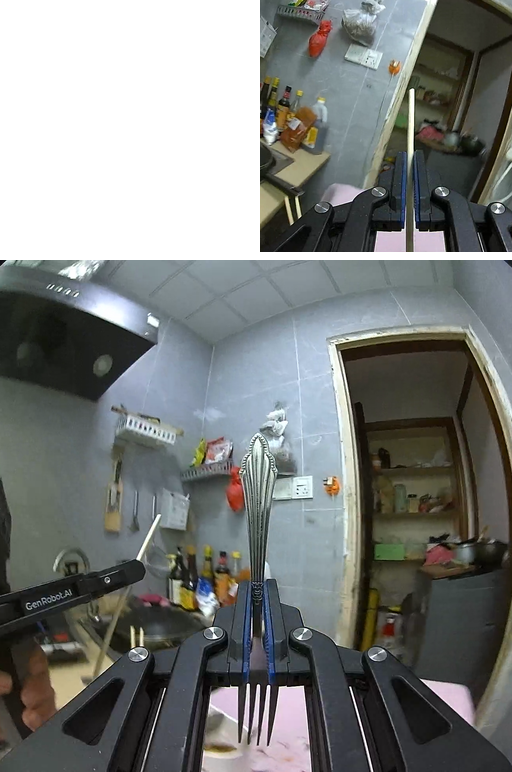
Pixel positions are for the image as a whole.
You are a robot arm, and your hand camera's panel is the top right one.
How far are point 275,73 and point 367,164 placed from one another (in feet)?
2.258

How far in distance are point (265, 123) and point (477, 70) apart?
2.127 meters

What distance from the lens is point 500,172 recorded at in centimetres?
90.3

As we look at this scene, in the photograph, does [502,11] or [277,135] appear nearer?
[277,135]

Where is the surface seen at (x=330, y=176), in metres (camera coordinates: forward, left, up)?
(0.893, 0.291, -0.265)

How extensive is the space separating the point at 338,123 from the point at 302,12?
0.577 metres

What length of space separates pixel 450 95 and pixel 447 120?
13.36 inches

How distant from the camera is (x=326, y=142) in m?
0.871

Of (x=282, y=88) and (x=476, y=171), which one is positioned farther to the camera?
(x=476, y=171)

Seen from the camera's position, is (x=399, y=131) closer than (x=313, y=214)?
No

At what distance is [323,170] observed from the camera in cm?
88.8

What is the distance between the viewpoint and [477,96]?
1769 mm

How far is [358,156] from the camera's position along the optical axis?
2.902ft

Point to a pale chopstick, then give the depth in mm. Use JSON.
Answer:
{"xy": [410, 134], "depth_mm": 142}

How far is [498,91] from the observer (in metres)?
1.370

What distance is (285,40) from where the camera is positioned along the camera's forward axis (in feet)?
2.652

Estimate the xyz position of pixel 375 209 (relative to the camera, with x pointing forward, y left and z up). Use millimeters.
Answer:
(76, 6, -38)

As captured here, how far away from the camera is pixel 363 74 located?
33.18 inches
